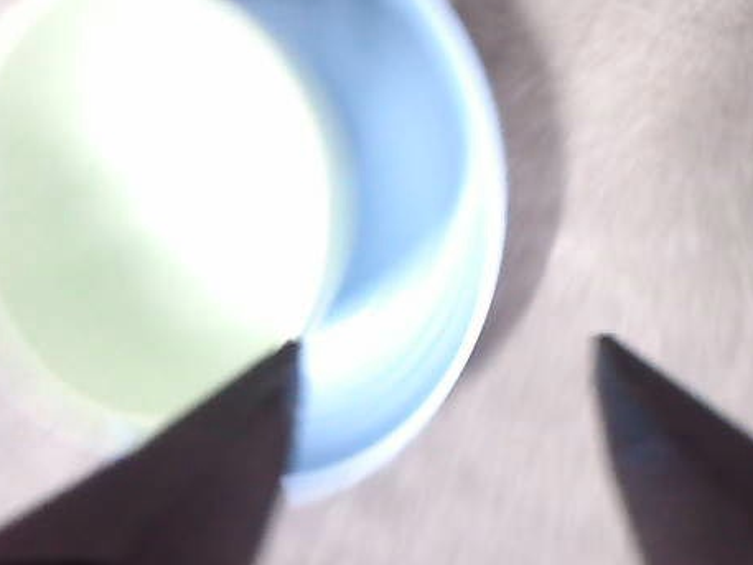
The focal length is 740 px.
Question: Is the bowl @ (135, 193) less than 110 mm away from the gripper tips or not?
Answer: no

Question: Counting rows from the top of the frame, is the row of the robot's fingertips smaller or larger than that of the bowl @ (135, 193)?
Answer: larger

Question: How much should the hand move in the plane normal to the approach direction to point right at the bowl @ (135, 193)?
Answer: left 106 mm, then down 24 mm

